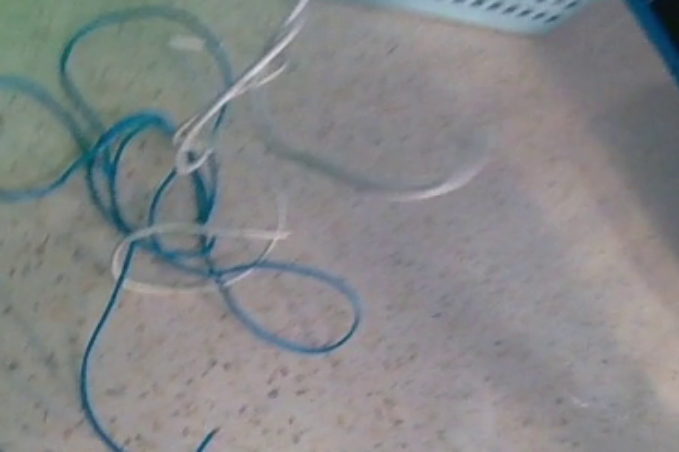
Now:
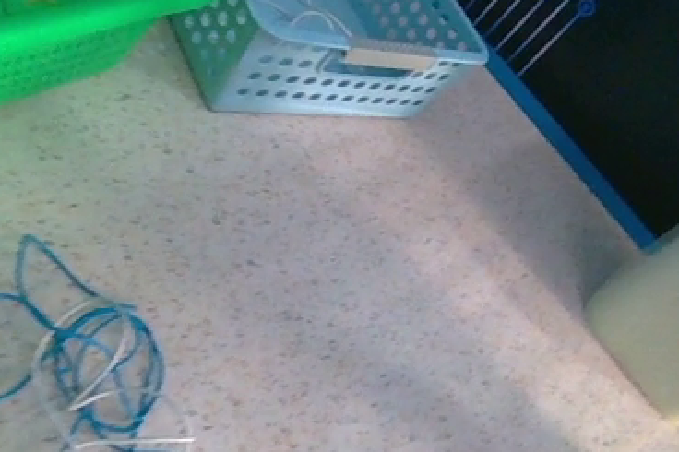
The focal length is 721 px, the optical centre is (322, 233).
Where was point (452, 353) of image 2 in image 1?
[572, 322]
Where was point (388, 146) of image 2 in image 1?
[512, 67]
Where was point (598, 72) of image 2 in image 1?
out of view
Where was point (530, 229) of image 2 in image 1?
[657, 184]
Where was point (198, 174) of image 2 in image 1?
[302, 73]
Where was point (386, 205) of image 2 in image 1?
[508, 137]
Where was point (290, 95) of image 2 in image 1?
out of view
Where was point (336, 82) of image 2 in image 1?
out of view
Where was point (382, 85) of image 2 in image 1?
out of view
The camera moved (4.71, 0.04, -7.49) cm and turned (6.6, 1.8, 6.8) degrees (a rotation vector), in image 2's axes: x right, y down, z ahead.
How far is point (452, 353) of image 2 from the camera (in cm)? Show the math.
In image 1: (572, 322)
Lens distortion: small
Corrected for the turn = (572, 322) rotated by (-6.6, -1.8, -6.8) degrees = (565, 377)
Parallax in x = 565 - 452 = 113 px
Pixels from centre = 565 - 322 = 243 px
Depth = (focal length · move right - pixels from centre · move ahead) / parallax = (721 · 4.71 - 243 · (-7.49)) / 113 = (3395.91 - (-1820.07)) / 113 = 5215.98 / 113 = 46.2 cm
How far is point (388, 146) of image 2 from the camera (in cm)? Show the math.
In image 1: (512, 67)
Lens distortion: small
Corrected for the turn = (512, 67) rotated by (-6.6, -1.8, -6.8) degrees = (469, 134)
Parallax in x = 469 - 388 = 81 px
Pixels from centre = 469 - 322 = 147 px
Depth = (focal length · move right - pixels from centre · move ahead) / parallax = (721 · 4.71 - 147 · (-7.49)) / 81 = (3395.91 - (-1101.03)) / 81 = 4496.94 / 81 = 55.5 cm
